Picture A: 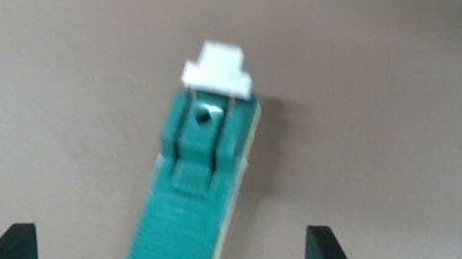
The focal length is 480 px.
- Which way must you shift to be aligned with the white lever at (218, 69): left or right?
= right
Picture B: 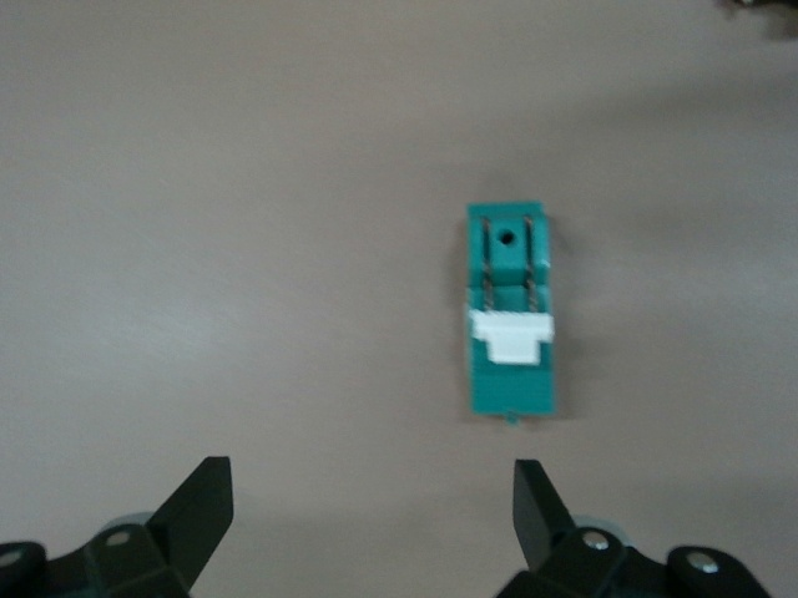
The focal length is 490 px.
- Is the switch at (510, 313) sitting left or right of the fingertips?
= right
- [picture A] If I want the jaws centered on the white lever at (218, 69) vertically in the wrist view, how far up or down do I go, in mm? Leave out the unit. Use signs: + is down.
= -56
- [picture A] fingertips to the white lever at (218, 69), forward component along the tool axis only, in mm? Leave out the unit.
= 107
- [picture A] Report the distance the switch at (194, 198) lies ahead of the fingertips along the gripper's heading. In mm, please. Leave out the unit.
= 91
